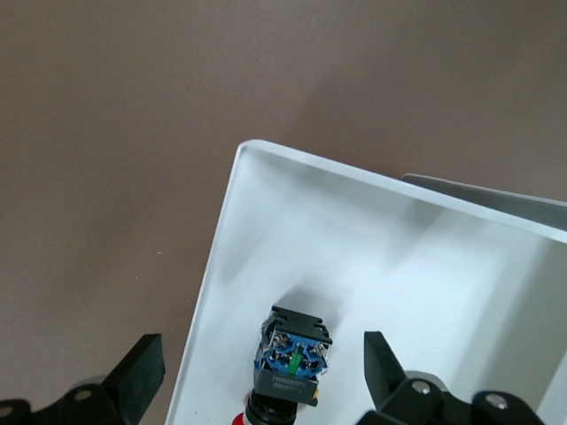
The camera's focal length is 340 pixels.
- closer: the red button at column 291, row 366 or point column 115, row 88: The red button at column 291, row 366.
- dist the red button at column 291, row 366 to point column 528, row 203: 16 cm.
- sensor-to-point column 114, row 104 distance: 31 cm.
- point column 114, row 104 → point column 341, row 158 length: 21 cm.
- depth of point column 143, row 104: 31 cm.
